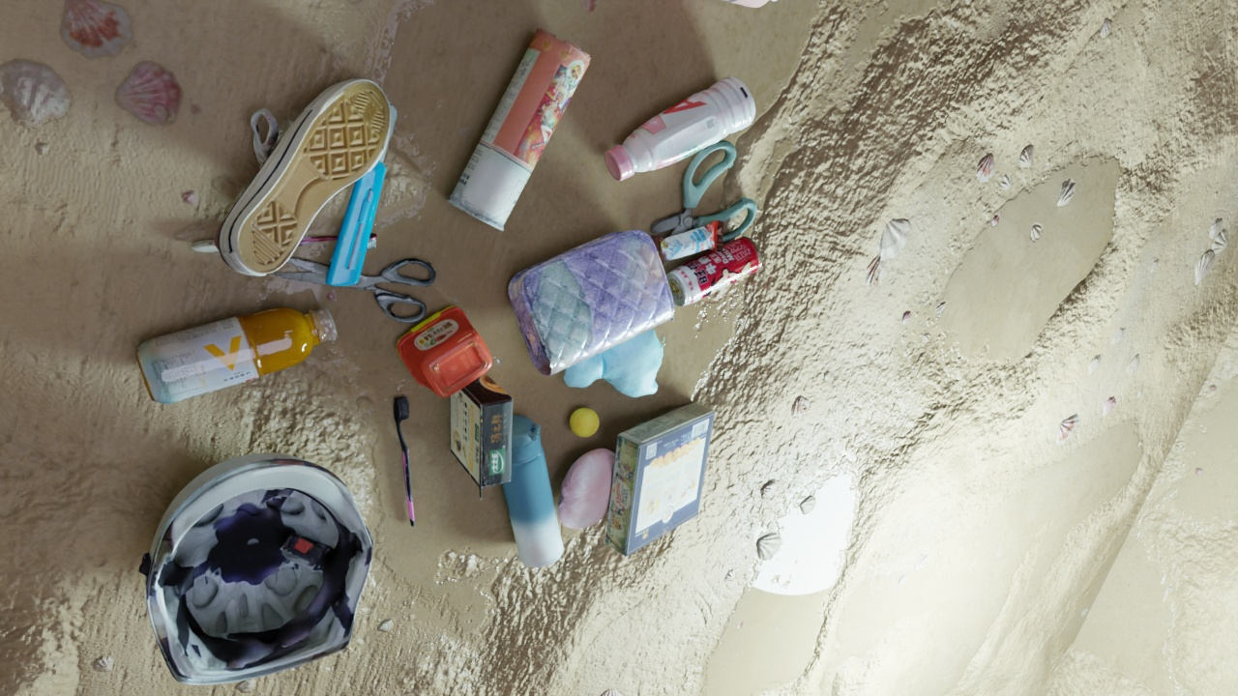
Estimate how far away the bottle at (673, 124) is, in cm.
110.1
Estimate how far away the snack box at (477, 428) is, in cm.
107.4
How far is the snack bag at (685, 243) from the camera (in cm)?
117.9
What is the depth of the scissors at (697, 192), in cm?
118.6
